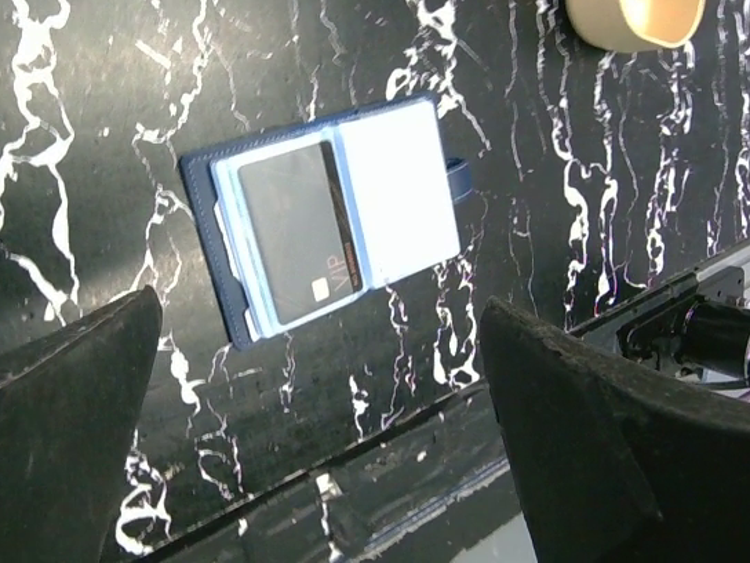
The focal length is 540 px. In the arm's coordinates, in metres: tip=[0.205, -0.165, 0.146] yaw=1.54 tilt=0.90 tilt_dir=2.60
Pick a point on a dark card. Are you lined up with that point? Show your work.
Dark card: pixel (295, 232)
Where the gripper would land if lowered straight down: (180, 246)
Offset right in the picture ≈ 0.055 m
Offset up in the picture ≈ 0.005 m
Picture right, in the arm's axes = (cos(yaw), sin(yaw)) = (cos(1.54), sin(1.54)) = (0.031, 1.000)
Picture up, in the arm's axes = (-sin(yaw), cos(yaw)) = (-1.000, 0.031)
Move = offset right · picture right + offset up · picture up = 0.055 · (0.031, 1.000) + 0.005 · (-1.000, 0.031) = (-0.003, 0.055) m
Target = tip + move = (0.205, -0.165) + (-0.003, 0.055) = (0.202, -0.110) m
Distance to move = √((-0.003)² + 0.055²) = 0.055 m
Lined up (within 0.02 m)? 0.055 ≥ 0.02, so no
